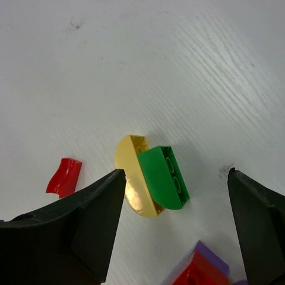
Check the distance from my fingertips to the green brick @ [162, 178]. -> The separation between the fingertips and the green brick @ [162, 178] measures 2.0cm.
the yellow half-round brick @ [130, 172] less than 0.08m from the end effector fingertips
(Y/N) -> Y.
